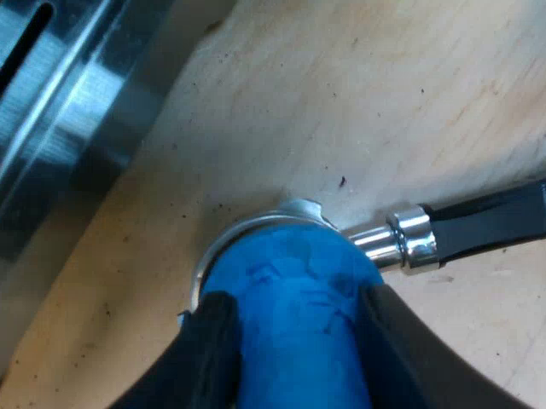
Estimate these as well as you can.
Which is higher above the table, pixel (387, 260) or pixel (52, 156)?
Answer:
Pixel (52, 156).
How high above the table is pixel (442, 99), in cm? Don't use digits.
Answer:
Zero centimetres.
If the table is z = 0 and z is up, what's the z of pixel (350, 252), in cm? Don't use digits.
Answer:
Eight centimetres.
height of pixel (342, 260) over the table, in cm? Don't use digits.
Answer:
Nine centimetres.
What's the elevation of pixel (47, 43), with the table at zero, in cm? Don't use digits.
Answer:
Five centimetres.
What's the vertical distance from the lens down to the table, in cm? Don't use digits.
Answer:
Twenty-one centimetres.
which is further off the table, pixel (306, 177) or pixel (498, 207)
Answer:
Pixel (498, 207).
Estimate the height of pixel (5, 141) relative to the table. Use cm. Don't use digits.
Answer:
Five centimetres.
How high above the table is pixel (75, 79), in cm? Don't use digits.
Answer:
Five centimetres.
